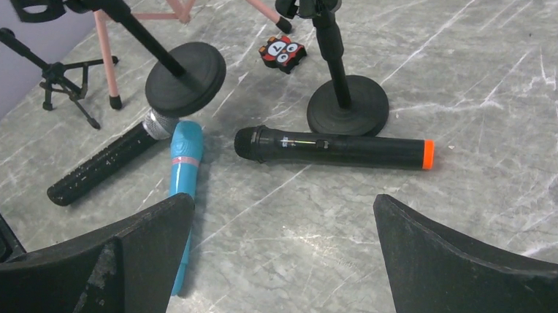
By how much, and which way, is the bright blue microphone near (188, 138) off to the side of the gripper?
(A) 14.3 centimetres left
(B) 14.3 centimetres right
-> A
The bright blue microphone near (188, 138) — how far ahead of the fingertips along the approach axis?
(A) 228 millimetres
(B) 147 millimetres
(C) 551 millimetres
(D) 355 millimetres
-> A
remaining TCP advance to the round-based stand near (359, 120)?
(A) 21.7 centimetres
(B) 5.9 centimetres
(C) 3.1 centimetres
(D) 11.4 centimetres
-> A
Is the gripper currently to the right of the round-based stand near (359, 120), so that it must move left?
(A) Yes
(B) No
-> B
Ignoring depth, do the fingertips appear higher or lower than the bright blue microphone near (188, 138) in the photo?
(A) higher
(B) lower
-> B
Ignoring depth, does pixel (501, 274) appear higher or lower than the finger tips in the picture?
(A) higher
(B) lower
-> B
